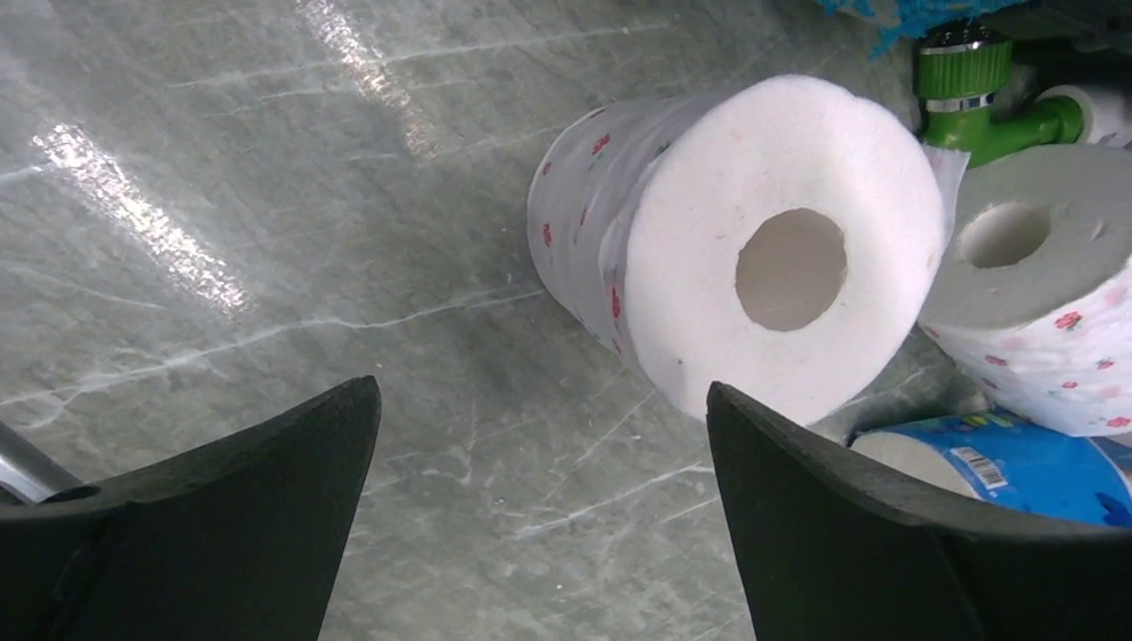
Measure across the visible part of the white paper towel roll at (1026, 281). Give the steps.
Physical size ~ 14.0 cm
Edges: (1026, 151), (1026, 415)
Apparent size = 415 - 151 = 264 px
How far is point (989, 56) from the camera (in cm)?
26.5
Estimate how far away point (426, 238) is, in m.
0.248
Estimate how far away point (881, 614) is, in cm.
6.9
